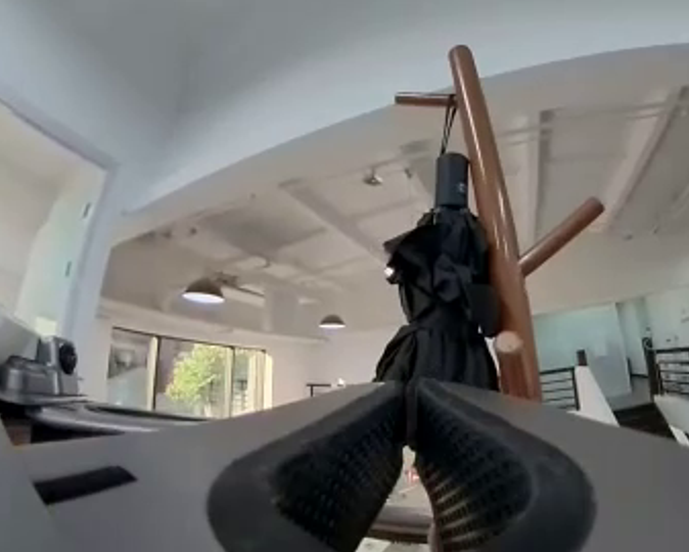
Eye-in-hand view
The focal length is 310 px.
Query: How far does the spot at <330, 242> lie from the point of view of this shot? Round it.
Result: 5.3 metres
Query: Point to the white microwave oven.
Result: This image doesn't seem to have a white microwave oven in it.
